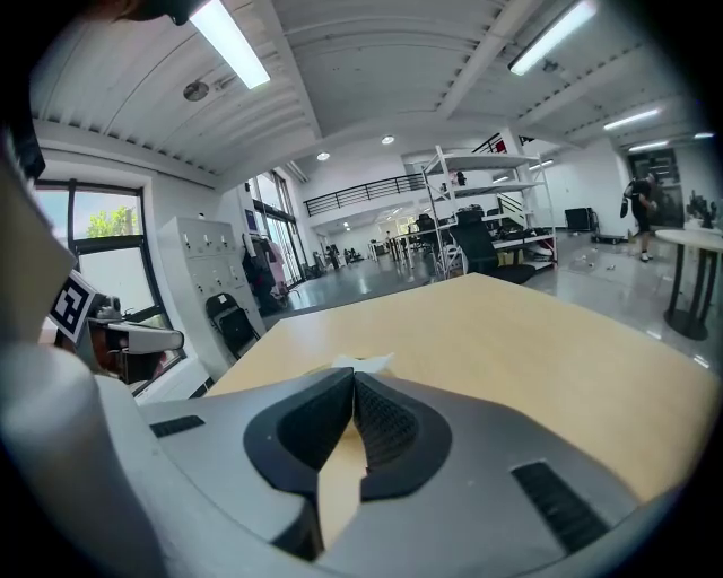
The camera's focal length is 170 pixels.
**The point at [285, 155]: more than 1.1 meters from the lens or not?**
yes

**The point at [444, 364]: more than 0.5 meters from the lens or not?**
no

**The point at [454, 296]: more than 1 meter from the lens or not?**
no

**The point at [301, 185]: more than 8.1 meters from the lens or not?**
no

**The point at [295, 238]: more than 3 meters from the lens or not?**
yes

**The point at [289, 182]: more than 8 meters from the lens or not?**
no

